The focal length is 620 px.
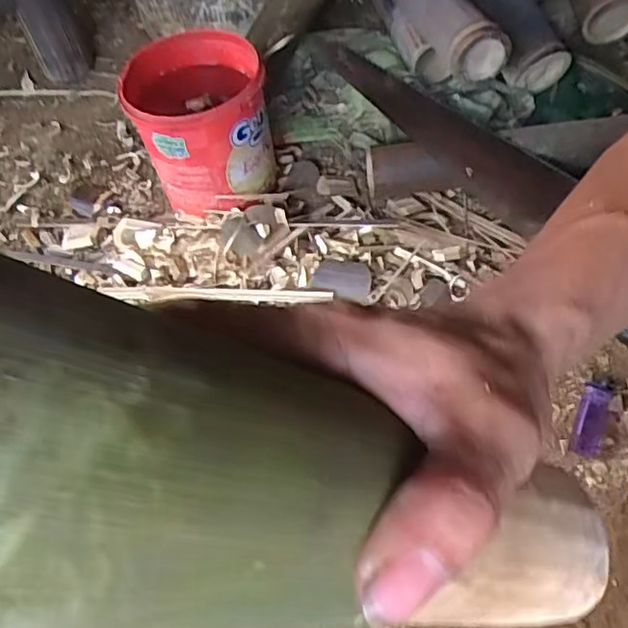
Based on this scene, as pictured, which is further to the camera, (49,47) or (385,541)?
(49,47)

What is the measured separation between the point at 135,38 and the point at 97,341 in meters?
0.874

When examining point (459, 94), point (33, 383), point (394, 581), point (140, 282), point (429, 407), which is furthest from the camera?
point (459, 94)

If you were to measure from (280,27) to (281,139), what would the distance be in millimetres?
125

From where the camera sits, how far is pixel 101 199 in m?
0.711

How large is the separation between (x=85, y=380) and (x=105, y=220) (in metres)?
0.633

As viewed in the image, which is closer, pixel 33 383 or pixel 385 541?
pixel 33 383

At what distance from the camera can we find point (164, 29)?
31.70 inches

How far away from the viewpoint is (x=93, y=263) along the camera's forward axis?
0.663 m

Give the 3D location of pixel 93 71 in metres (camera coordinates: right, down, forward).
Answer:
(-0.297, -0.327, 0.832)

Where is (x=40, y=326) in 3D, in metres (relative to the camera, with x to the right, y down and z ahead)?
(-0.044, 0.002, 0.100)

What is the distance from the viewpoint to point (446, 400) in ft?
0.543

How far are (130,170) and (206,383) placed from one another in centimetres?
67.1

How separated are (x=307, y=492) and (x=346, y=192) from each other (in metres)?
0.604

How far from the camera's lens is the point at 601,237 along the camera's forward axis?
23.1 cm

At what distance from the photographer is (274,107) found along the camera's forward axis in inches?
29.72

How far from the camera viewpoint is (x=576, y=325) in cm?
20.9

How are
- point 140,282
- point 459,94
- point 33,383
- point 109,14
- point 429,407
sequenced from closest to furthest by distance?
1. point 33,383
2. point 429,407
3. point 140,282
4. point 459,94
5. point 109,14

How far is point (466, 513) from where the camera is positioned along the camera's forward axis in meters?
0.138

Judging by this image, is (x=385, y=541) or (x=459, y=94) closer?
(x=385, y=541)

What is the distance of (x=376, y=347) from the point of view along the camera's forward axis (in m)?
0.173

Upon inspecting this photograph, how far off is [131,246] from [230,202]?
0.382ft

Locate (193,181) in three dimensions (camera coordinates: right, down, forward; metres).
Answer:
(-0.123, -0.135, 0.630)
